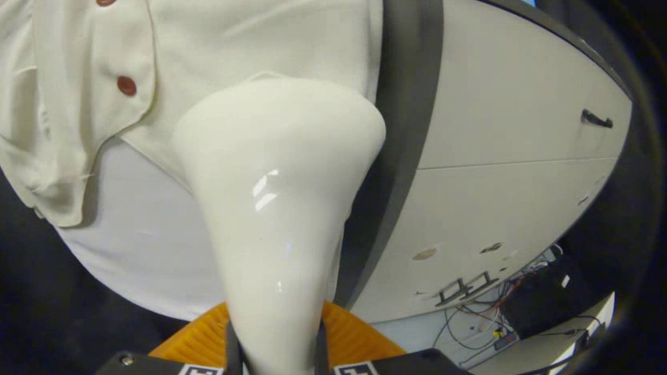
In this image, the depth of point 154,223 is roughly 7.9 in.
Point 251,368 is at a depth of 3.3 in.
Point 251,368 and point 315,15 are 8.5 in apart.
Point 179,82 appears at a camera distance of 5.1 in.
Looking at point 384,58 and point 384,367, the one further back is point 384,58.
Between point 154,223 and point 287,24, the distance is 8.8 in.
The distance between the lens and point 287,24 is 4.8 in.
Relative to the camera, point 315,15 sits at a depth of 4.8 in.
